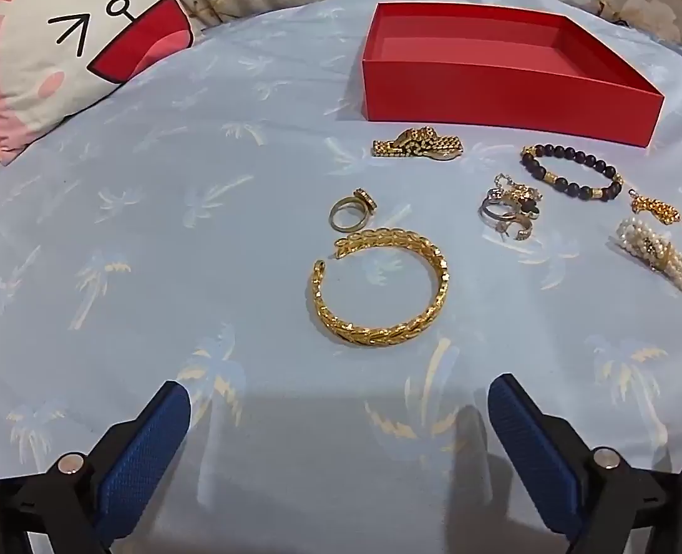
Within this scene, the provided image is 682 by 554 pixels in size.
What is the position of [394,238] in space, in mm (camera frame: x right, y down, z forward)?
(25, -18, 177)

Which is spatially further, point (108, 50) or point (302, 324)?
point (108, 50)

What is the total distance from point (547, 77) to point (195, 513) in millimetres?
309

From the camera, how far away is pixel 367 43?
26.6cm

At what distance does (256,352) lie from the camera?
5.83 inches

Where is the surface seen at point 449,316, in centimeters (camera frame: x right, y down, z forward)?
(4.4, 1.6, 15.0)

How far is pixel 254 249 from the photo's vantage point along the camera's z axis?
0.186m

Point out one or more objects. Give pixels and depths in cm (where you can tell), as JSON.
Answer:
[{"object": "gold ring", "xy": [352, 212]}, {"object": "dark bead bracelet", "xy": [570, 173]}, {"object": "gold watch band", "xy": [417, 148]}, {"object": "pearl bracelet", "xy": [664, 256]}, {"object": "cat-face pillow", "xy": [68, 47], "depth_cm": 34.3}, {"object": "gold bangle", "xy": [378, 287]}]

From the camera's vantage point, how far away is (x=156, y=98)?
0.371m

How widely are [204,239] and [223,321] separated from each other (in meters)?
0.058

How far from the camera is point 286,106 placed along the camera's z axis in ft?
0.990

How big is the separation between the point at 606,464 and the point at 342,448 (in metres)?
0.083

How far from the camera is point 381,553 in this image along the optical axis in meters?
0.094

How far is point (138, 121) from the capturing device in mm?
329

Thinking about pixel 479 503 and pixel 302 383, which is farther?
pixel 302 383

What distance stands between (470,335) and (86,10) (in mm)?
588

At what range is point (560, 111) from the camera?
22.8 cm

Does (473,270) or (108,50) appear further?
(108,50)
